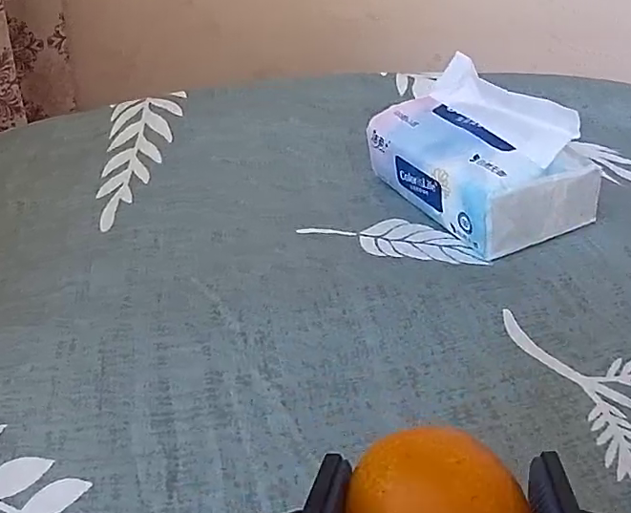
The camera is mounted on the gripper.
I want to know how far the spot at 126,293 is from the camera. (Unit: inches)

It's roughly 12.2 in from the lens.

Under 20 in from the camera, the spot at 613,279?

yes

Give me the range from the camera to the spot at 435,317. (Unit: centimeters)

The depth is 27.7 cm.

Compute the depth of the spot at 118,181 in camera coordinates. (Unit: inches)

It's roughly 16.2 in from the lens.

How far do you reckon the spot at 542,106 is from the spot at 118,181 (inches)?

That's roughly 11.4 in.

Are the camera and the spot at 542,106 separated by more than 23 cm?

yes

